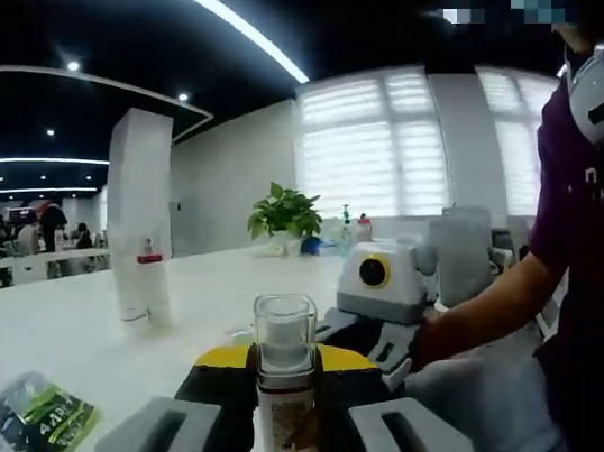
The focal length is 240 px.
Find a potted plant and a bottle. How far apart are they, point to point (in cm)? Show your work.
Potted plant: at (289, 214), depth ≈ 117.7 cm
Bottle: at (284, 426), depth ≈ 8.5 cm
Difference in the image plane ≈ 18.9 cm
Depth difference = 117.7 - 8.5 = 109.2 cm
Total distance = sqrt(difference in the image plane^2 + depth difference^2) = sqrt(18.9^2 + 109.2^2) = 110.8 cm
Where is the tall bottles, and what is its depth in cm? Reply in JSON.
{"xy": [142, 282], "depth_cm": 32.3}
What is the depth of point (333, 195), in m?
2.558
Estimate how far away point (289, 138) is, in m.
2.784
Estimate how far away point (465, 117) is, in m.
1.729
